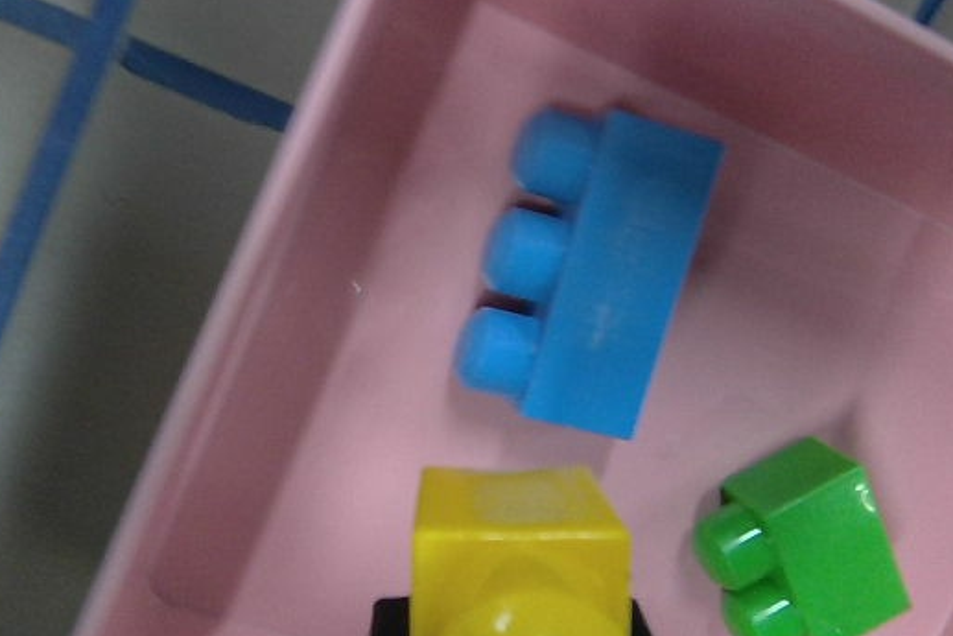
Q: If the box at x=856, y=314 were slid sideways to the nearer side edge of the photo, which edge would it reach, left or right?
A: Right.
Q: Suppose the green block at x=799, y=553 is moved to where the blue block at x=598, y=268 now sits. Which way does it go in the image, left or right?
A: Left.
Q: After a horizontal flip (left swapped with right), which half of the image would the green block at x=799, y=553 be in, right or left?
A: Left.
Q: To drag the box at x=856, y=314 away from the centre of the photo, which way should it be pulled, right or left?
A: Right.
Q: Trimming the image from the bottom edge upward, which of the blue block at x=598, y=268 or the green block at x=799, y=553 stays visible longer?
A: The blue block.
